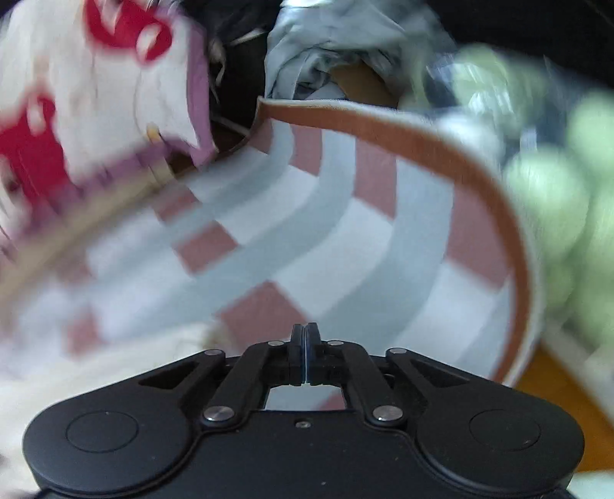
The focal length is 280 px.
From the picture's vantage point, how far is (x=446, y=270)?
205 millimetres

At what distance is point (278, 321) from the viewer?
0.802 ft

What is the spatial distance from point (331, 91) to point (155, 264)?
28.5cm

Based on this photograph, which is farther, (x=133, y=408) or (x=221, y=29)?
(x=221, y=29)

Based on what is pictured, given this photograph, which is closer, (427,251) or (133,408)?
(133,408)

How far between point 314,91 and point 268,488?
0.344 m

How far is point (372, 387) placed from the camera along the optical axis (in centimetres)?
6.6

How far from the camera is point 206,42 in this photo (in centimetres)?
27.9

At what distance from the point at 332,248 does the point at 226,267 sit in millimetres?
110

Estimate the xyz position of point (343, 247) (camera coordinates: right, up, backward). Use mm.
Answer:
(39, 16, -278)

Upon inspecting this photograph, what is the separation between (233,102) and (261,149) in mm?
96

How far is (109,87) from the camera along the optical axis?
0.300 meters

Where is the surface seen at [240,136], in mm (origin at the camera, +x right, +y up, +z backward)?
(-109, 221, -457)

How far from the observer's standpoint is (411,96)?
24.3 centimetres

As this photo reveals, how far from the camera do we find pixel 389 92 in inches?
11.36

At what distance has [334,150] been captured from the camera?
0.287 metres

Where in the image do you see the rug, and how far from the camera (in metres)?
(345, 245), 0.278 metres

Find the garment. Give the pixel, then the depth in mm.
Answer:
(114,368), 217 mm

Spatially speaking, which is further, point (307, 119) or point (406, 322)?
point (307, 119)
